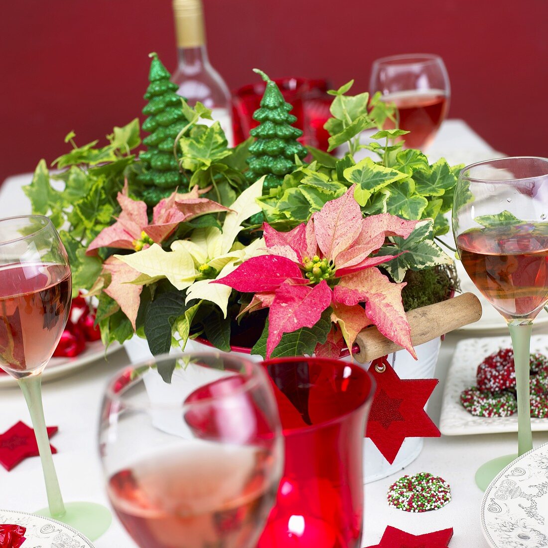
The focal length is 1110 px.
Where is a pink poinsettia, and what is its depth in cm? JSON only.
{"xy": [328, 277], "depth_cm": 74.5}
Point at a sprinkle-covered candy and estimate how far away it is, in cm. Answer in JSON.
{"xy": [419, 493], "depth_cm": 76.9}
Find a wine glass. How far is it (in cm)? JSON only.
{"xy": [414, 93], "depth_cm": 130.6}
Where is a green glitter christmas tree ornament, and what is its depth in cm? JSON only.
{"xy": [161, 135], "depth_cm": 94.7}
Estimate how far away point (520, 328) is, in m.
0.76
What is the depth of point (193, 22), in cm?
138.3
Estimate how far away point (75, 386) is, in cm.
96.4
